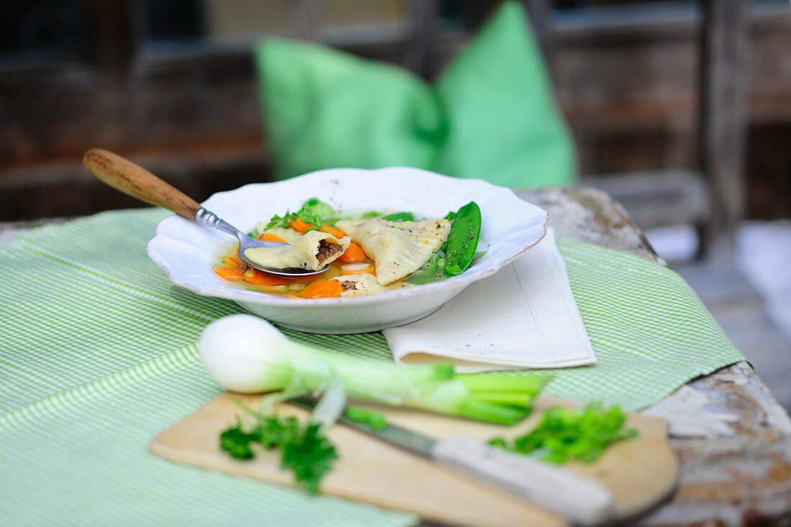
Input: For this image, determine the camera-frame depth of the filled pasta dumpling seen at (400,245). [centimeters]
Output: 82.7 centimeters
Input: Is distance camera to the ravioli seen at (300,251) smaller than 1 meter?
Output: Yes
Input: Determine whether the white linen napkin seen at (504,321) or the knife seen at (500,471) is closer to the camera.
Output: The knife
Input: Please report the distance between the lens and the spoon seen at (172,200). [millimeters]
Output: 881 millimeters
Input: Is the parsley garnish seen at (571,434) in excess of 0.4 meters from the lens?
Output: Yes
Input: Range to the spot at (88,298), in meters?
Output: 0.878 meters
